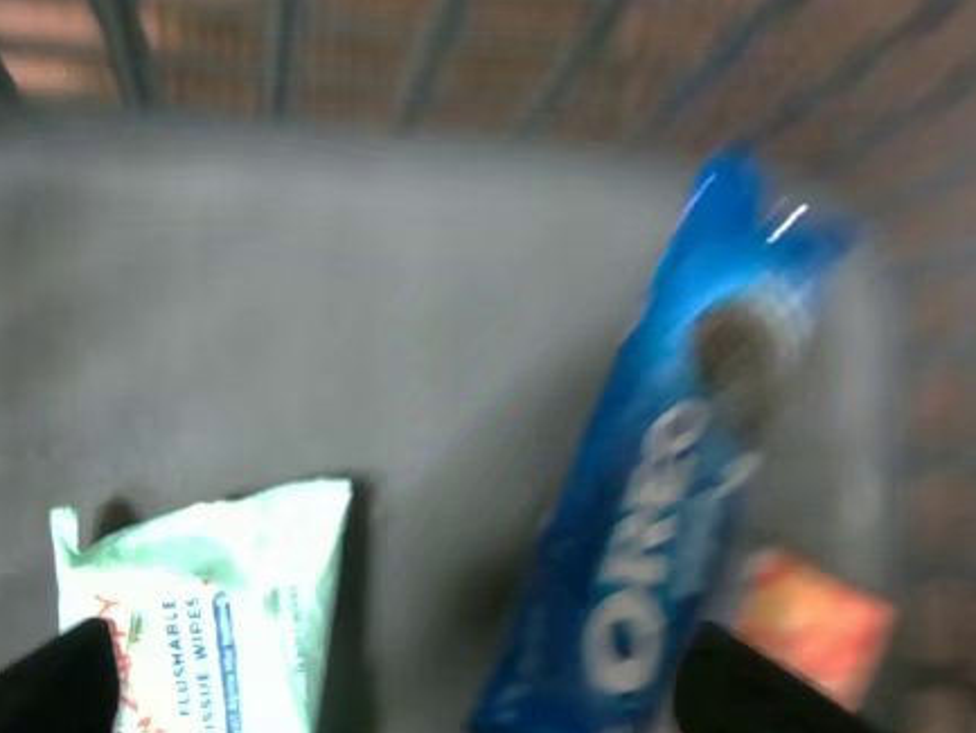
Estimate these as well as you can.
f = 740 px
What advance is still needed to bring the fingertips level with the blue biscuit packet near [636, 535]?
Answer: 10 cm
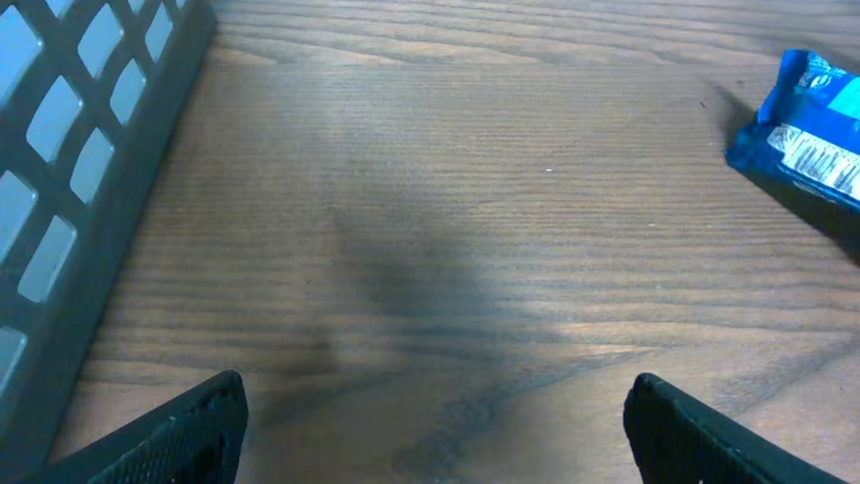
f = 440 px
What advance is still needed to bring the fingertips level with the blue Oreo pack?
Answer: 15 cm
